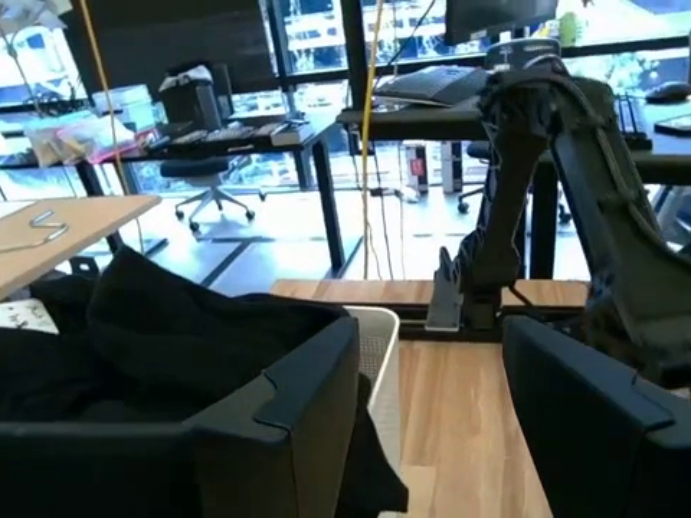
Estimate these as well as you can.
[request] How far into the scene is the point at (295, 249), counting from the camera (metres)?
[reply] 2.932 m.
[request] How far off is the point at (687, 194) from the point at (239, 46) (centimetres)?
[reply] 308.6 cm.
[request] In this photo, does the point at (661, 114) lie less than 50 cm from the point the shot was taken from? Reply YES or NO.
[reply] NO.
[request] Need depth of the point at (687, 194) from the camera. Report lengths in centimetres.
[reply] 161.9 cm.
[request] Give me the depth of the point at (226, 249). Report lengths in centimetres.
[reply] 307.5 cm.
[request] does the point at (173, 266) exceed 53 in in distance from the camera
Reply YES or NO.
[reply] YES.
